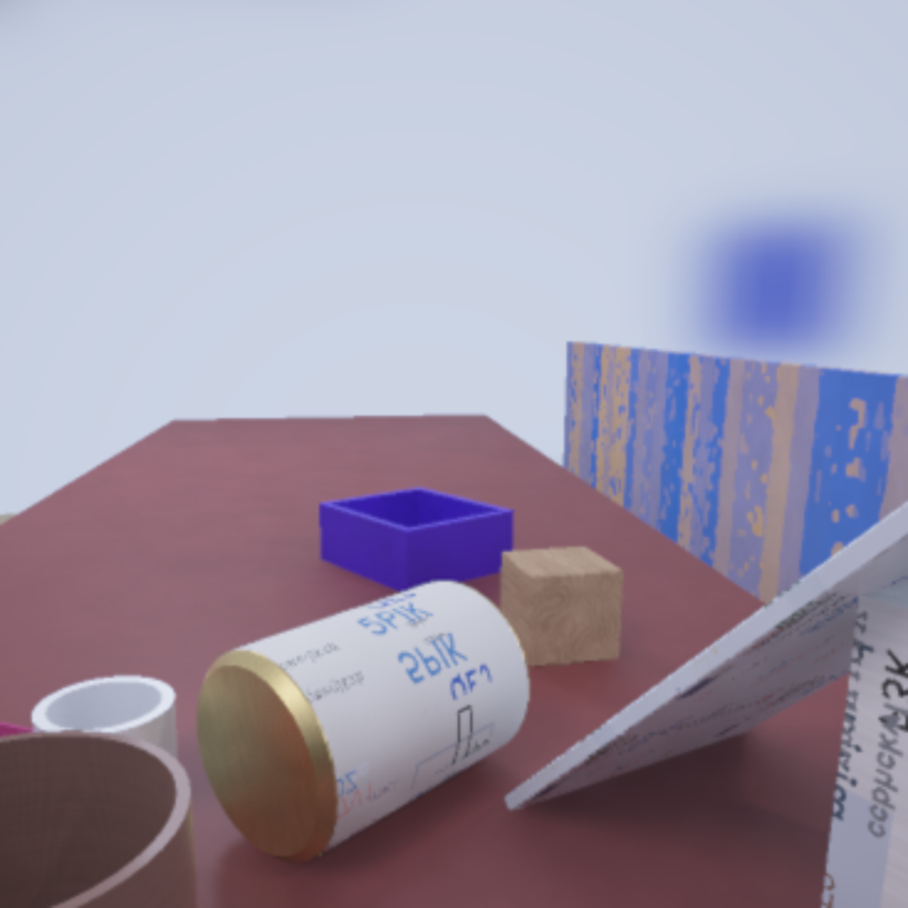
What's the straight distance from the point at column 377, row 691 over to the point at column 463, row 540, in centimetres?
31.8
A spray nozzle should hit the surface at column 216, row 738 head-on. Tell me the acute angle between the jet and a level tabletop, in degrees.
0
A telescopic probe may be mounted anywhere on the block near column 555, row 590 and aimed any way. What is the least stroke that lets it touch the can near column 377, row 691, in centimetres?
8.7
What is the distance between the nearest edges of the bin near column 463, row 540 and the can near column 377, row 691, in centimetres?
18.4
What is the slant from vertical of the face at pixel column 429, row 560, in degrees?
0
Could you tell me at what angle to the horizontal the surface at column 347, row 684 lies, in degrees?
41
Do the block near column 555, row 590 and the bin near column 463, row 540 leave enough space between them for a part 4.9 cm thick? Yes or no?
Yes
